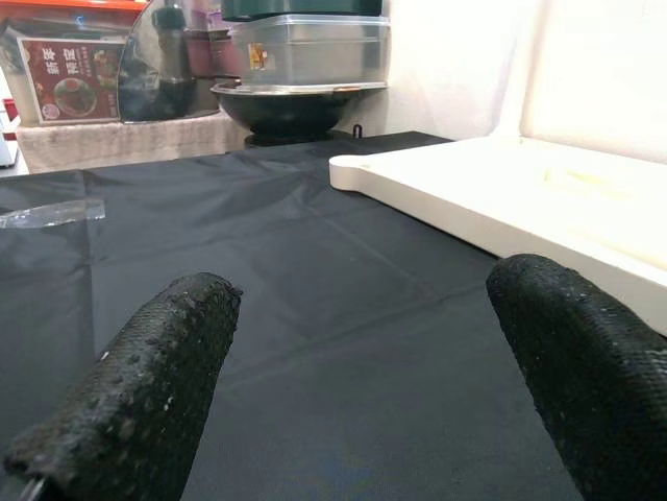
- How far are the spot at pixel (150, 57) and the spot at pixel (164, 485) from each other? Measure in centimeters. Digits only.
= 121.8
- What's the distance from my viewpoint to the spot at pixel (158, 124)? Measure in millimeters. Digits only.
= 1098
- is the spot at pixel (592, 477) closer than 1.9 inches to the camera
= No
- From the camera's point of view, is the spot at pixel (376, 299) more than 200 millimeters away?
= Yes
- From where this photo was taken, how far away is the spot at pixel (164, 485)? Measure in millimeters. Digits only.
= 66
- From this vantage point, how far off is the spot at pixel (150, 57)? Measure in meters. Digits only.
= 1.070
